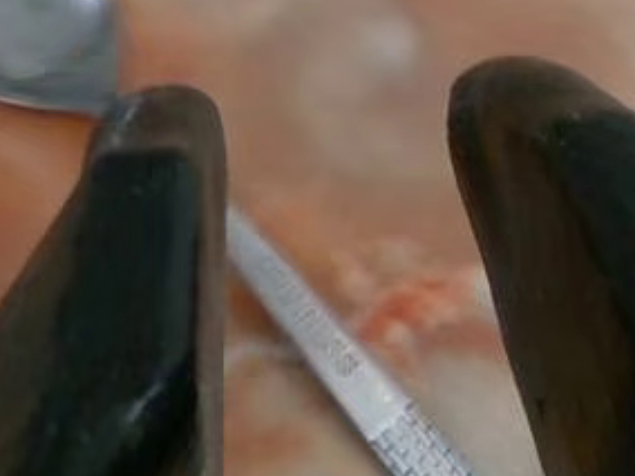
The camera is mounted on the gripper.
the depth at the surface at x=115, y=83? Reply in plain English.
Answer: Around 18.1 cm.
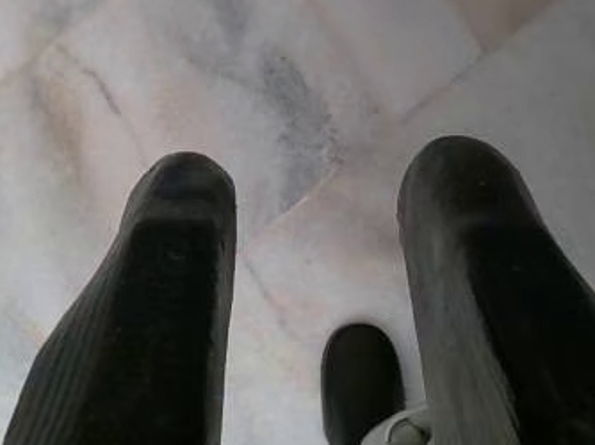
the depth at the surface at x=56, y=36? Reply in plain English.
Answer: Around 67.7 cm.
